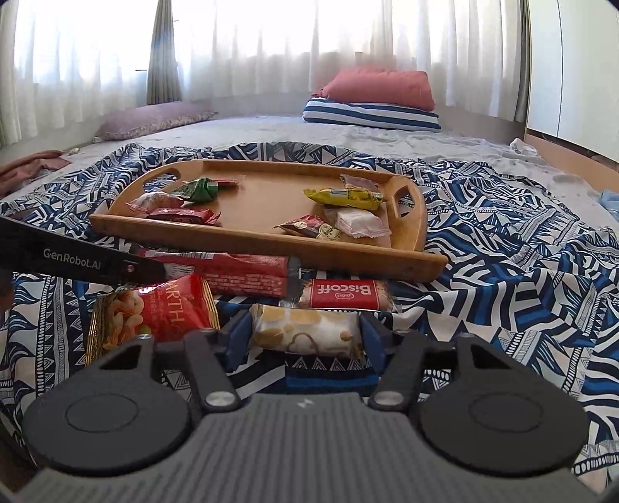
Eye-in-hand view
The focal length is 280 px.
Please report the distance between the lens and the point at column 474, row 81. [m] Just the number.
1.221
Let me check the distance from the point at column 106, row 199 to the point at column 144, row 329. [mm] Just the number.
268
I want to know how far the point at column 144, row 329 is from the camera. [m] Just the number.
0.136
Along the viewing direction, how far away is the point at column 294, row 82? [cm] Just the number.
147.4
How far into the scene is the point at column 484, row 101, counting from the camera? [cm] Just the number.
125.5
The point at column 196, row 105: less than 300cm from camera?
Yes
